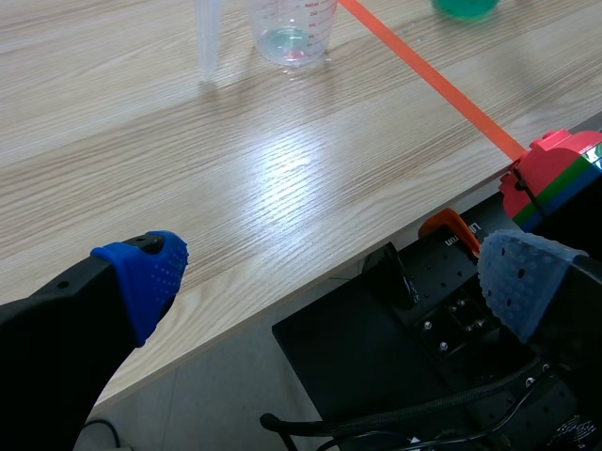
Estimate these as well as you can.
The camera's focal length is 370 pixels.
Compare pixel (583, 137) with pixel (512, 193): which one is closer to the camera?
pixel (583, 137)

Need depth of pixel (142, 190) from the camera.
approx. 11.1 inches

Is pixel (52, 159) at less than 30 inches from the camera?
yep

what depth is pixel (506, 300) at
approx. 3.9 inches

